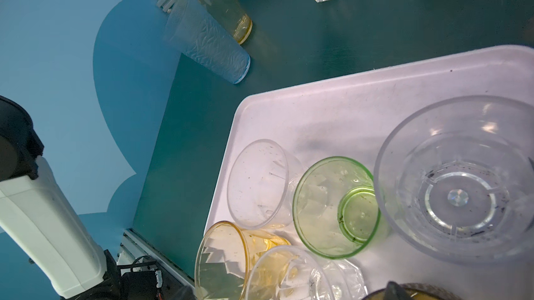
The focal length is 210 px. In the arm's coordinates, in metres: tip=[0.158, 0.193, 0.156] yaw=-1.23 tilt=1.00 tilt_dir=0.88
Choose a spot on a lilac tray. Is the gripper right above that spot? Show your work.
Lilac tray: at (340, 108)
Spot straight below the gripper: (377, 273)
Gap right in the picture ≈ -0.019 m
Gap up in the picture ≈ 0.181 m
Picture right, in the arm's axes = (cos(yaw), sin(yaw)) = (cos(-1.23), sin(-1.23)) = (0.334, -0.942)
Picture up, in the arm's axes = (-sin(yaw), cos(yaw)) = (0.942, 0.334)
Move = gap right * picture right + gap up * picture up = -0.019 * (0.334, -0.942) + 0.181 * (0.942, 0.334) = (0.164, 0.078) m
Goal = tip + move = (0.158, 0.193) + (0.164, 0.078) = (0.322, 0.271) m
Distance to move = sqrt(0.164^2 + 0.078^2) = 0.182 m
Lined up (within 0.02 m)? 0.182 >= 0.02, so no
